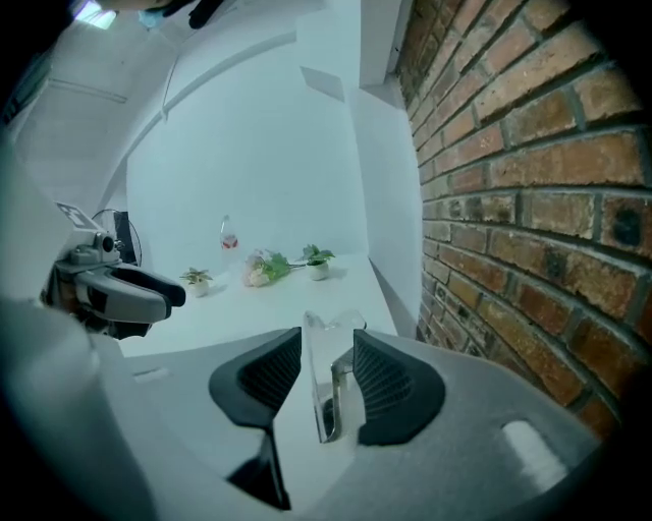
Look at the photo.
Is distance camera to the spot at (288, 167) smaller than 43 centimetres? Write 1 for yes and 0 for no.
0
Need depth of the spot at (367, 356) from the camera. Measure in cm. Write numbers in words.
Eight centimetres.
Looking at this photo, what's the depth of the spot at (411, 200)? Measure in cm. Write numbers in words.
Forty-seven centimetres.
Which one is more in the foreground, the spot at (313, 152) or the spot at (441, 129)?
The spot at (441, 129).
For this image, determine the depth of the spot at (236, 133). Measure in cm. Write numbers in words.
Sixty-four centimetres.
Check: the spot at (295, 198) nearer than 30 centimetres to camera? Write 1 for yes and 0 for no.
0
